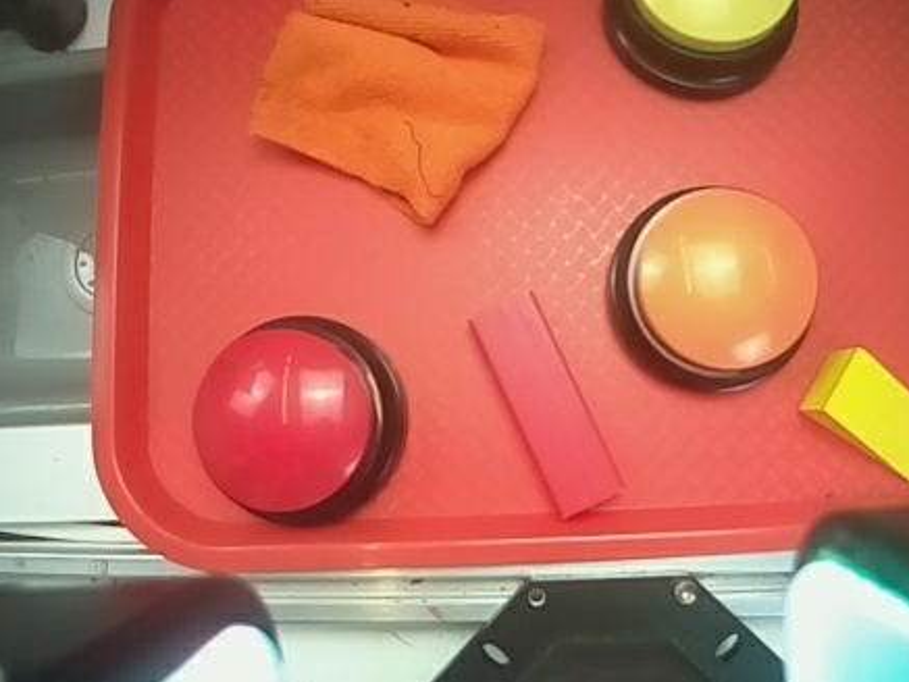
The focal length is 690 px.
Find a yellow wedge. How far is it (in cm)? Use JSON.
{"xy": [876, 412], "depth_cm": 28.2}
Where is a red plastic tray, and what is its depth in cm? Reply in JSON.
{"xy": [146, 240], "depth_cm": 30.1}
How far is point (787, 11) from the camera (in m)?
0.280
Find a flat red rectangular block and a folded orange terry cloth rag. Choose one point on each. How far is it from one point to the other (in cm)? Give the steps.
Flat red rectangular block: pixel (543, 408), depth: about 28.8 cm
Folded orange terry cloth rag: pixel (398, 109), depth: about 30.4 cm
Gap across the image: about 14.8 cm
Depth gap = 30.4 - 28.8 = 1.6 cm
Straight-line distance = sqrt(gap across the image^2 + depth gap^2) = sqrt(14.8^2 + 1.6^2) = 14.9 cm
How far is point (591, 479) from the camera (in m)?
0.285
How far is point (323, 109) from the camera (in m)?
0.305
